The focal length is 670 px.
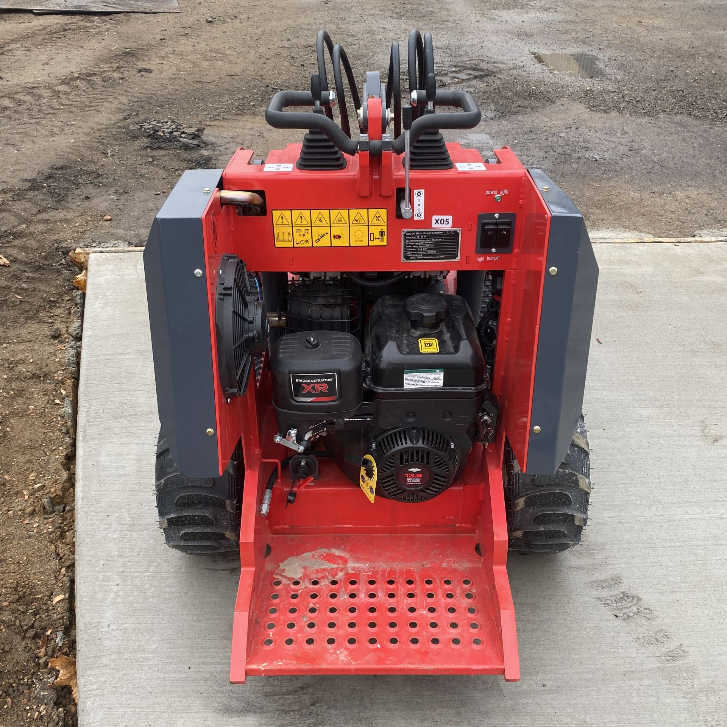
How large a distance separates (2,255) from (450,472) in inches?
136

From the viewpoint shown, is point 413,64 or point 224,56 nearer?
point 413,64

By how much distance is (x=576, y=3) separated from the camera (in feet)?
35.7

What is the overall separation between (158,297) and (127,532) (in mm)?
1173

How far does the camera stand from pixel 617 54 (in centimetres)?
855

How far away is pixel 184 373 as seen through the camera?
5.10ft

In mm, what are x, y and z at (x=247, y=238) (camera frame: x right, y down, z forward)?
(-308, -332, 1790)

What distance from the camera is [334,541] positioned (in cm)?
207

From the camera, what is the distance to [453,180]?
171 centimetres

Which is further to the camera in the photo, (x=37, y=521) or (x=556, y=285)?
(x=37, y=521)

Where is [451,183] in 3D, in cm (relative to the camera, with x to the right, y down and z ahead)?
(22, -46, 171)

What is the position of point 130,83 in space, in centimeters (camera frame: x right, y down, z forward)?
(-252, -302, 727)

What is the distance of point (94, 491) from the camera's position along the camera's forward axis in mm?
2484

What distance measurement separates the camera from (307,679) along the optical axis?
6.23 feet

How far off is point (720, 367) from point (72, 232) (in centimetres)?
391

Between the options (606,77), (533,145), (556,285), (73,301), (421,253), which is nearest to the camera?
(556,285)

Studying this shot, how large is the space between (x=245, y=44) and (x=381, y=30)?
6.34ft

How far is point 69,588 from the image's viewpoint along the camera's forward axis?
2.23 m

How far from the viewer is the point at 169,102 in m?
6.80

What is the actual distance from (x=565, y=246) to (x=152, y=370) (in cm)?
220

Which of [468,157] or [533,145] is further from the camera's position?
[533,145]

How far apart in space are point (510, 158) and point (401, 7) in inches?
397

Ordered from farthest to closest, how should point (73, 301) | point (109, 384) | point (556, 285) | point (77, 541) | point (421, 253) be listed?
1. point (73, 301)
2. point (109, 384)
3. point (77, 541)
4. point (421, 253)
5. point (556, 285)
